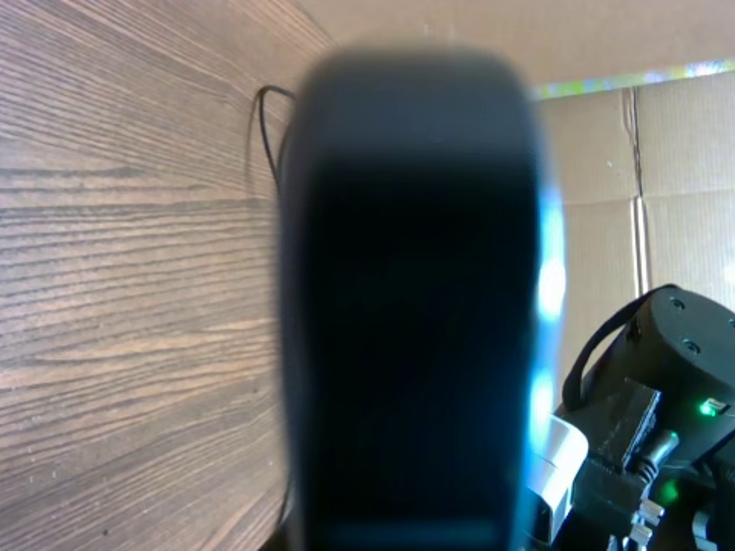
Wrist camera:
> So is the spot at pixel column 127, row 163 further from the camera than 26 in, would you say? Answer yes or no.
No
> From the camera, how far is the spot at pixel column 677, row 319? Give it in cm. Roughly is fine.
19 cm
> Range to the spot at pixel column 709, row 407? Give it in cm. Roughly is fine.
18 cm
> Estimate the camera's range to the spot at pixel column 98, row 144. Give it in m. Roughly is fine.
0.33 m
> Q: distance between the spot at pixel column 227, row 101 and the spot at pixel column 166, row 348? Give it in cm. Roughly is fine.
23 cm
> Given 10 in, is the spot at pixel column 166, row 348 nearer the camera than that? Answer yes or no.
No
